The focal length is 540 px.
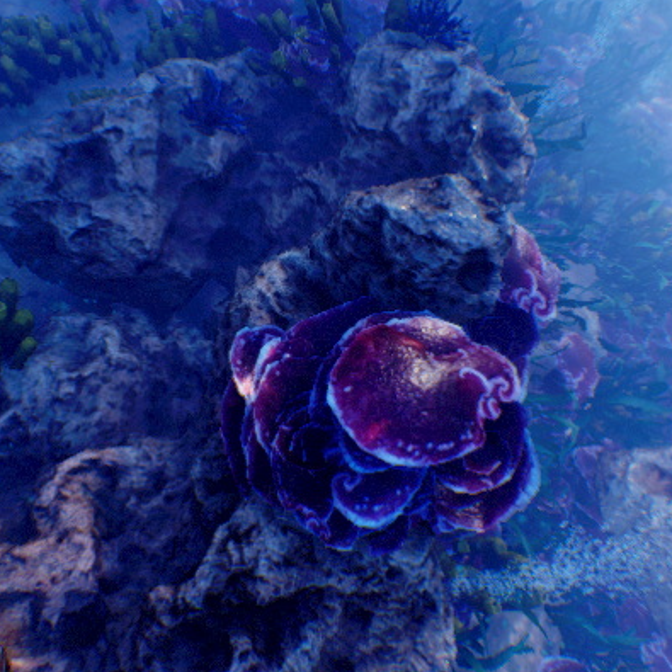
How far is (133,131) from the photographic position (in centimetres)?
425

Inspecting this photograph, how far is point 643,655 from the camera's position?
6.15 metres

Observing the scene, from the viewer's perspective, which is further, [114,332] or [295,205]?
[295,205]

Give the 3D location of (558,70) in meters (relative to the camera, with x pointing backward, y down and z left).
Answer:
(-9.34, -4.67, -3.87)

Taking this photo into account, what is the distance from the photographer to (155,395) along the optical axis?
462cm

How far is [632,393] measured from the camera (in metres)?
7.32

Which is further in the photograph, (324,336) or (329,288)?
(329,288)

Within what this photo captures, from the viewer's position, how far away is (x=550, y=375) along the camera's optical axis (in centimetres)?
691

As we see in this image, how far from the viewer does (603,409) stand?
297 inches

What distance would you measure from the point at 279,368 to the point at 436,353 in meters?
0.88

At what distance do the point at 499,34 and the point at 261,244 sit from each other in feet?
20.0

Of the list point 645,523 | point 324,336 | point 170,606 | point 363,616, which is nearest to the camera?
point 170,606

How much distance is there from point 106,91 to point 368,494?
518 centimetres

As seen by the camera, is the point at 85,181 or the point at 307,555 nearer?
the point at 307,555

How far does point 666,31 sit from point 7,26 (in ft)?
52.1

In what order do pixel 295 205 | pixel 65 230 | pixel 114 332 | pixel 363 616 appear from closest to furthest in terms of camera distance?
1. pixel 363 616
2. pixel 65 230
3. pixel 114 332
4. pixel 295 205

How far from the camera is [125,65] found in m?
6.21

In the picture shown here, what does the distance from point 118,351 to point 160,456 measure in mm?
1052

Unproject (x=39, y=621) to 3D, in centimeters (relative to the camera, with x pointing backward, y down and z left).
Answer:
(-305, 154, 163)

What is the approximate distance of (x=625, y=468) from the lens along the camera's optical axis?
6.46 meters

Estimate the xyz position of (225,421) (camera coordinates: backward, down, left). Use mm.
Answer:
(-2996, 450, 612)

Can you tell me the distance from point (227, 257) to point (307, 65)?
201 cm

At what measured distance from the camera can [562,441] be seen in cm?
731
